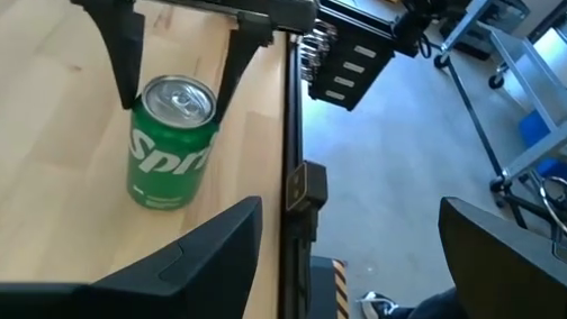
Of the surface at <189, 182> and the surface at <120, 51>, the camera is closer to the surface at <120, 51>.
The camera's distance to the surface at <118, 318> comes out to 4 centimeters.
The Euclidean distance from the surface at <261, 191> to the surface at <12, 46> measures 30 centimeters.
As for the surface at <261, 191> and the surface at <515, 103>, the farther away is the surface at <515, 103>.
